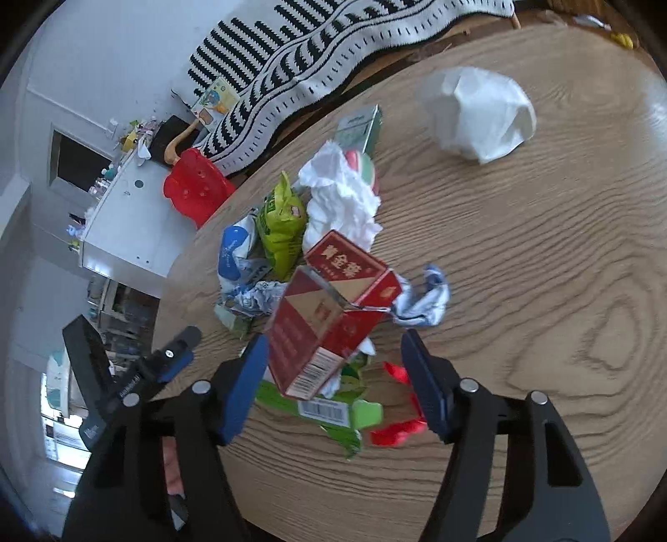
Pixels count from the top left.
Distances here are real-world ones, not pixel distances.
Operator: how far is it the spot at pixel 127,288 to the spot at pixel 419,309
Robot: Approximately 376.4 cm
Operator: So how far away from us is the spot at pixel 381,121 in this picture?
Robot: Approximately 26.0 cm
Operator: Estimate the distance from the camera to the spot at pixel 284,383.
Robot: Approximately 13.9 cm
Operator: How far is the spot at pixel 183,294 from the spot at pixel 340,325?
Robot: Approximately 49.4 cm
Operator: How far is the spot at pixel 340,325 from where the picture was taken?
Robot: Approximately 12.7 cm
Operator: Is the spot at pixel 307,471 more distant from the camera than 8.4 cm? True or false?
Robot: True
